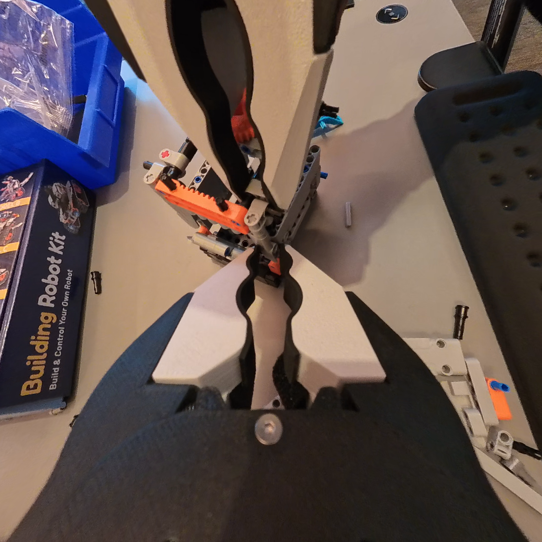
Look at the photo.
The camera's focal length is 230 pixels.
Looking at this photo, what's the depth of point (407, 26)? 0.265 m
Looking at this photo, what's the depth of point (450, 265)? 0.178 m
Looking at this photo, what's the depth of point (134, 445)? 0.047 m
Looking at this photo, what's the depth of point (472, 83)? 0.202 m
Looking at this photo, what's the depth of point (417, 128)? 0.222 m
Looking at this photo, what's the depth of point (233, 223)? 0.115 m
